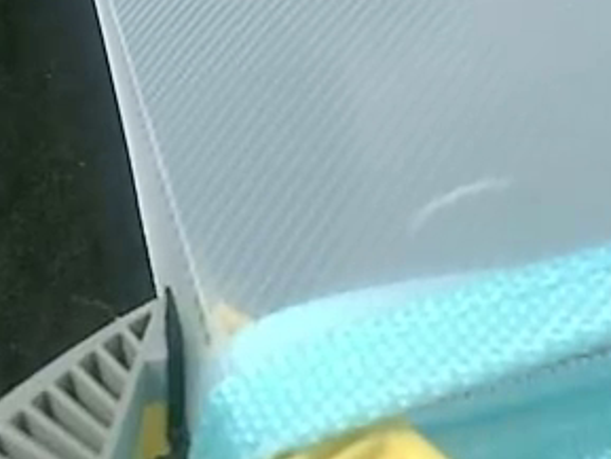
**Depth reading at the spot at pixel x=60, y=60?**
291 mm

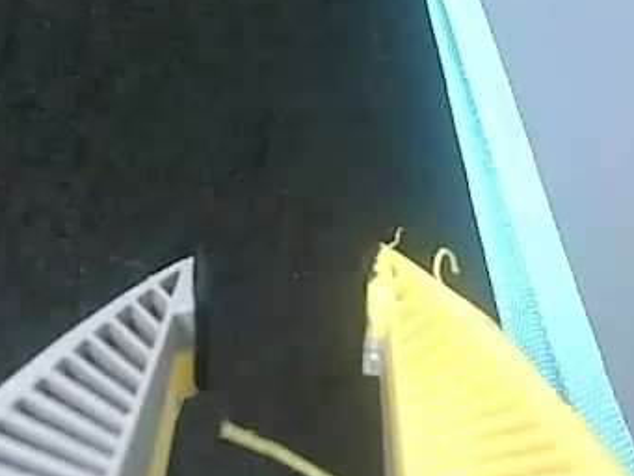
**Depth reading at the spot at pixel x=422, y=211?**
260 mm

